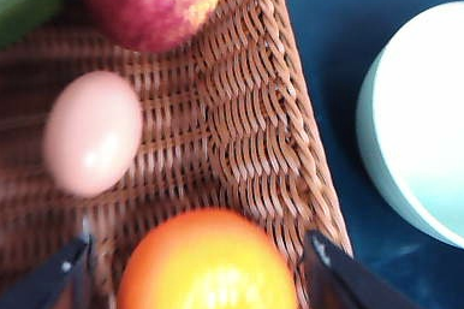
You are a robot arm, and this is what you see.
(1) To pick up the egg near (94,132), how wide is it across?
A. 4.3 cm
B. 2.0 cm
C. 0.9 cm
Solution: A
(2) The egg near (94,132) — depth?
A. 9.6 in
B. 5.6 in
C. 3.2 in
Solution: A
